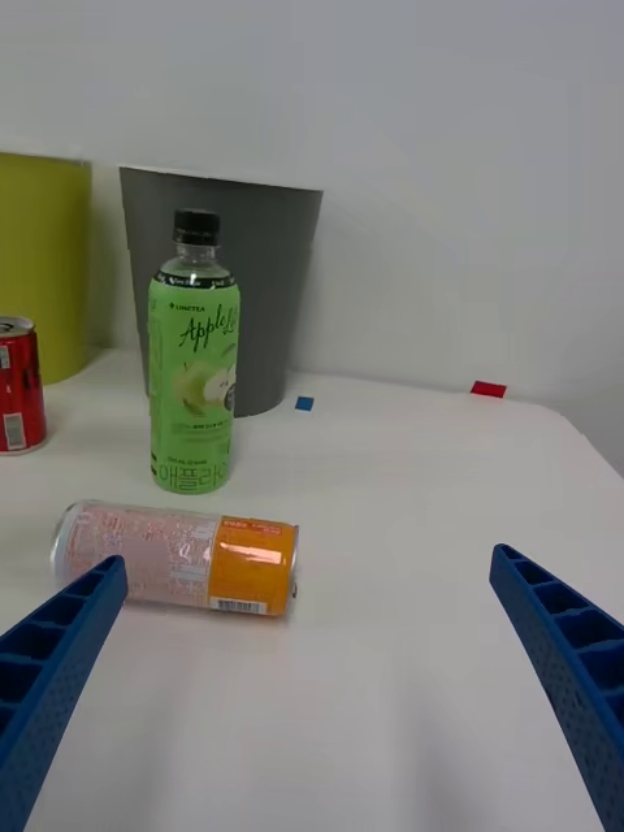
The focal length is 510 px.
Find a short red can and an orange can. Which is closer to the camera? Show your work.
Short red can: pixel (22, 420), depth ≈ 40.6 cm
Orange can: pixel (163, 555), depth ≈ 27.4 cm
Comparison: 27.4 < 40.6
Closer: orange can
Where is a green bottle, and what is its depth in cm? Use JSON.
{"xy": [194, 310], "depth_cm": 33.5}
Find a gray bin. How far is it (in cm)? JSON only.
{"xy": [267, 241], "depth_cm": 45.6}
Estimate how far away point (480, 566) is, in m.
0.36
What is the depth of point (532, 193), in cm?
57.2
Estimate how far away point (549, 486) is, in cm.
48.0
